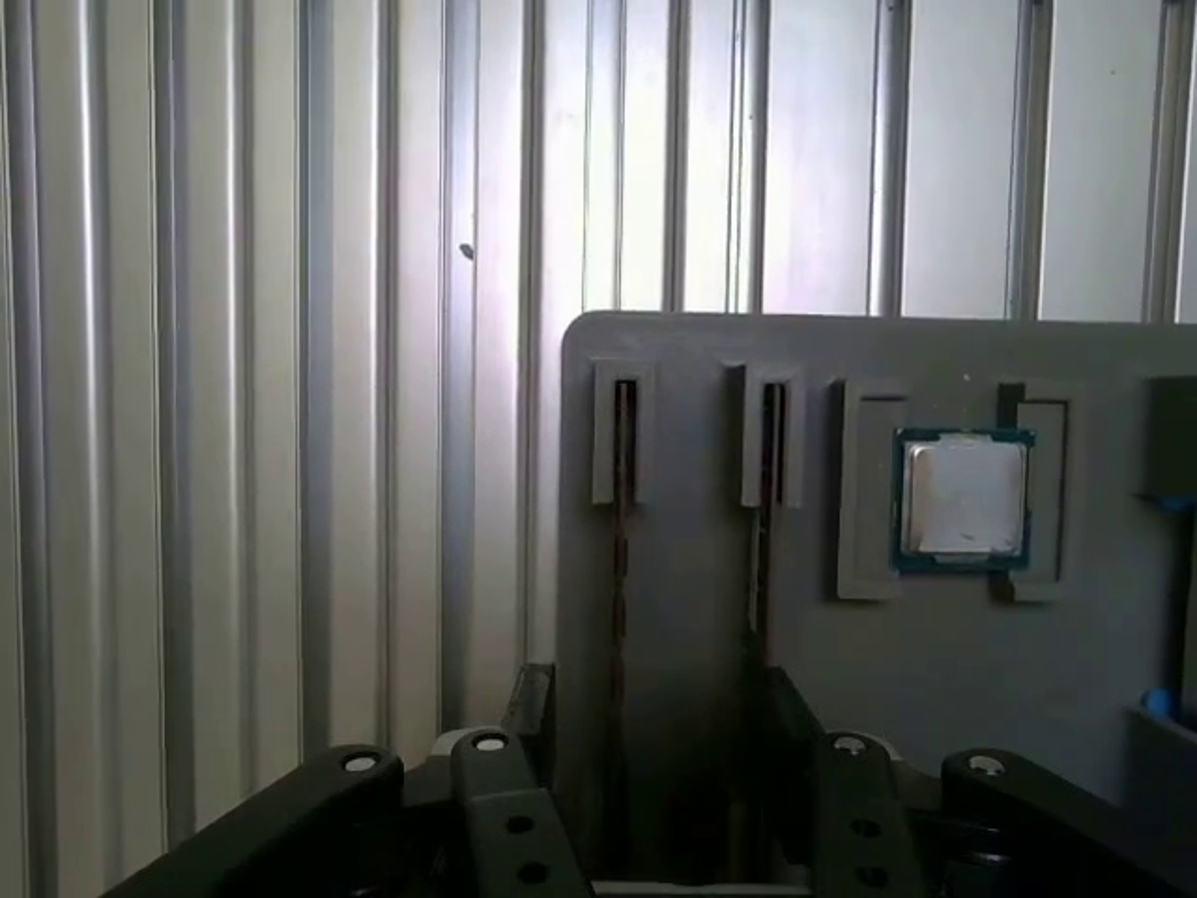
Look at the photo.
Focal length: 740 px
From the lens, the square silver processor is about 190 mm away.
The span of the square silver processor from edge to edge is 32 mm.
